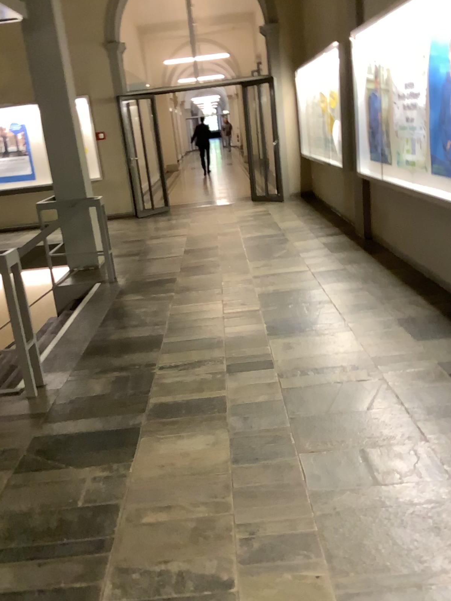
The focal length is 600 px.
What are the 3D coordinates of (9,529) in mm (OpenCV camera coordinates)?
(-872, 926, 2391)

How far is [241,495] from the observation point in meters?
2.45

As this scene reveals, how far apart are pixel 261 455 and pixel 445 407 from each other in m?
0.96

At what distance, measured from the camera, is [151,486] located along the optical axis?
101 inches

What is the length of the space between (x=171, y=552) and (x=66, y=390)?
1.76 m

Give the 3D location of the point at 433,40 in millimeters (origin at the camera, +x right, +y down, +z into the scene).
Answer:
(1454, -1815, 4247)

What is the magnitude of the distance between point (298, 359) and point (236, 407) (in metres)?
0.69

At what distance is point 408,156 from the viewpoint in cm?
495

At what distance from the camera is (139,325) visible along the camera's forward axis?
474 centimetres

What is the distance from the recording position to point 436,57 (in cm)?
425

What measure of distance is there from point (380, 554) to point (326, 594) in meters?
0.26

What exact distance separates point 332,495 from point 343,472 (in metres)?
0.17

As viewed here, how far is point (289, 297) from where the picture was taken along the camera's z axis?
499 cm

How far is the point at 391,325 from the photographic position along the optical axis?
4.17m

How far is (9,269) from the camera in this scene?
11.4ft

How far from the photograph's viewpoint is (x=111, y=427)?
124 inches

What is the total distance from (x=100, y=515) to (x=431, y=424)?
61.0 inches

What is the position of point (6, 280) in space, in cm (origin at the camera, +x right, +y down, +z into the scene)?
(-127, -12, 344)
